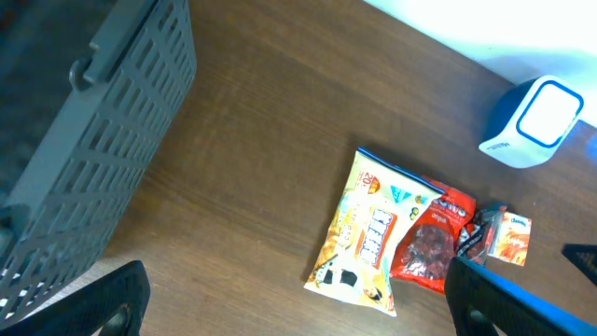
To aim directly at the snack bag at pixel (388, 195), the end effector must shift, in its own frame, down.
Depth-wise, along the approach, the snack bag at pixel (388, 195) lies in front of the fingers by 0.302 meters.
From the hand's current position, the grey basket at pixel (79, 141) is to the left.
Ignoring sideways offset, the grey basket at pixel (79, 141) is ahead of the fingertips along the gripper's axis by 0.129 meters.
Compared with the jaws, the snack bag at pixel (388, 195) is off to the right.
